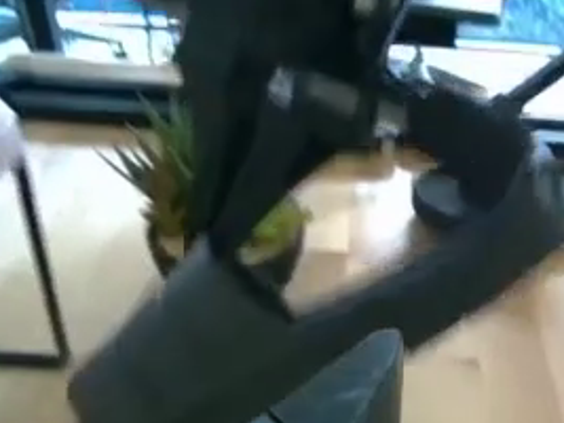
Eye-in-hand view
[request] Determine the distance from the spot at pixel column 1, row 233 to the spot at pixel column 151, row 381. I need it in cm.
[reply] 36.5
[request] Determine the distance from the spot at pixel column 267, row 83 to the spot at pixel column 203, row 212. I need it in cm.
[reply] 5.8
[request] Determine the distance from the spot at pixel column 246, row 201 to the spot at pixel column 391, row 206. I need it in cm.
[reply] 35.8
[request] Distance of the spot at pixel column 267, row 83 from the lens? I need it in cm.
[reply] 24.2
